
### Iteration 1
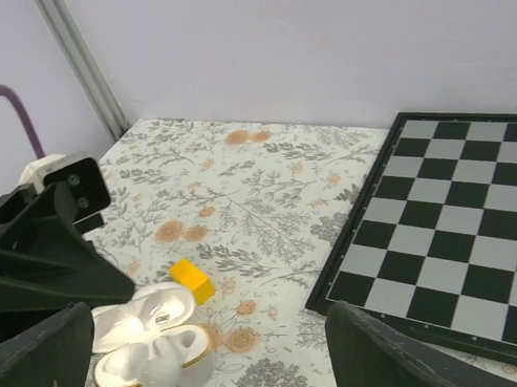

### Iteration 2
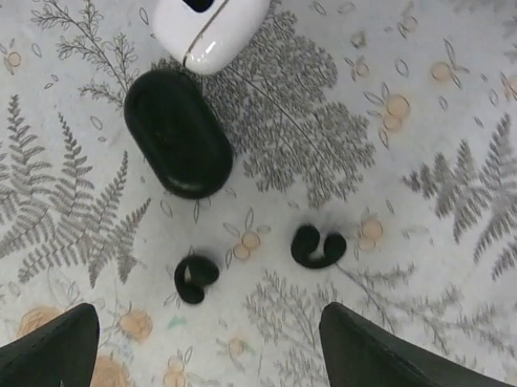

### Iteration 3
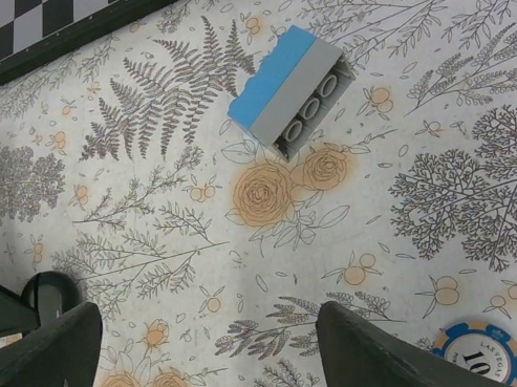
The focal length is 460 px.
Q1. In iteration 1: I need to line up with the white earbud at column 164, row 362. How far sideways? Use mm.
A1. 18 millimeters left

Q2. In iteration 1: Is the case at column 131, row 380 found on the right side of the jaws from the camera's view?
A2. no

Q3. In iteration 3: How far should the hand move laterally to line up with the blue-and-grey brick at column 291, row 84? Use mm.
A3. 46 millimeters right

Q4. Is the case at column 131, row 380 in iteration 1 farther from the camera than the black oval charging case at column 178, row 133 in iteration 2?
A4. no

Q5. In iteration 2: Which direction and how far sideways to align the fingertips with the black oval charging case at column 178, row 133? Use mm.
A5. 14 millimeters left

